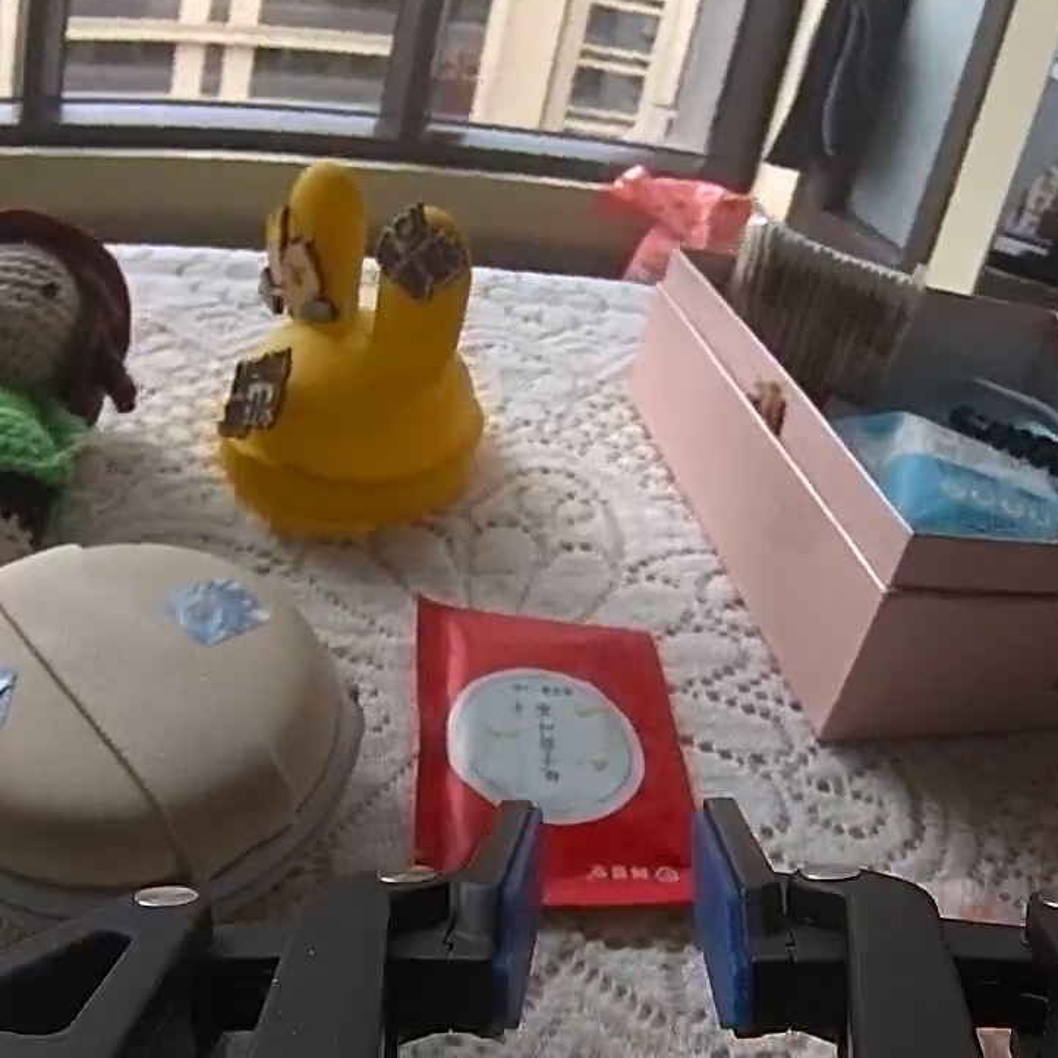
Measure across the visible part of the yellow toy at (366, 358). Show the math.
Real size ≈ 9.9 cm
Endpoints: (325, 535), (400, 214)
Size in the image = √((400 − 325)² + (535 − 214)²) = 330 px
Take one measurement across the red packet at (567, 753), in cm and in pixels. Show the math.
Real size ≈ 6.6 cm
Endpoints: (420, 752), (682, 754)
Size in the image = √((682 − 420)² + (754 − 752)²) = 262 px
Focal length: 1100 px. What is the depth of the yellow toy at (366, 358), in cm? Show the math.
Depth = focal length × real size ÷ size in the image = 1100 × 9.9 ÷ 330 = 33.0 cm
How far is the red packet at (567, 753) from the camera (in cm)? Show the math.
Depth = focal length × real size ÷ size in the image = 1100 × 6.6 ÷ 262 = 27.7 cm
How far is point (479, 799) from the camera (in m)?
0.248
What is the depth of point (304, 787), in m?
0.209
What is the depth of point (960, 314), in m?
0.457
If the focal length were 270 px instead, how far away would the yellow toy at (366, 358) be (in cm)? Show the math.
Depth = focal length × real size ÷ size in the image = 270 × 9.9 ÷ 330 = 8.1 cm
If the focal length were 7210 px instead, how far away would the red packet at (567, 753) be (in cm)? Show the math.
Depth = focal length × real size ÷ size in the image = 7210 × 6.6 ÷ 262 = 181.6 cm
